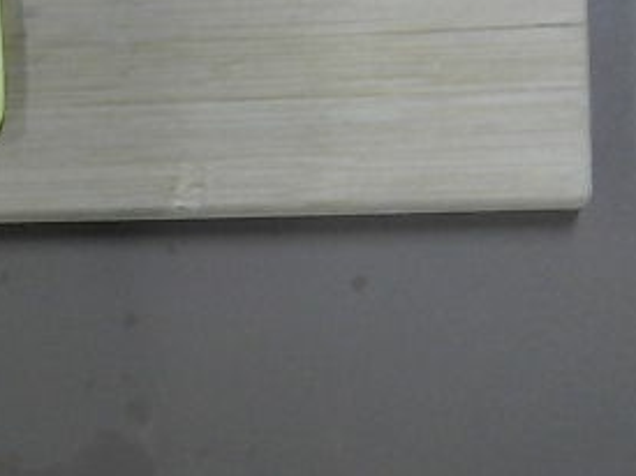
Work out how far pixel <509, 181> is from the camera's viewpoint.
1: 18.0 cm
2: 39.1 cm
2

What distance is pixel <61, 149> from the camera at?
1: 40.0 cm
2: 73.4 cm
1

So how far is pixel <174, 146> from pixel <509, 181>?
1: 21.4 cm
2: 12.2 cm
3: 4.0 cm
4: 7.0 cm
2

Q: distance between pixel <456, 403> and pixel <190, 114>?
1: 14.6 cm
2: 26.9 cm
1

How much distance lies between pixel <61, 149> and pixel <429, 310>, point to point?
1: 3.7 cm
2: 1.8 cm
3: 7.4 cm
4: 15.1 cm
4

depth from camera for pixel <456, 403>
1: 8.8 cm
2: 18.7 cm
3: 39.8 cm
3

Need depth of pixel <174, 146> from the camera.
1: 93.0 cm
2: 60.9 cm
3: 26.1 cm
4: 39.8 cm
4

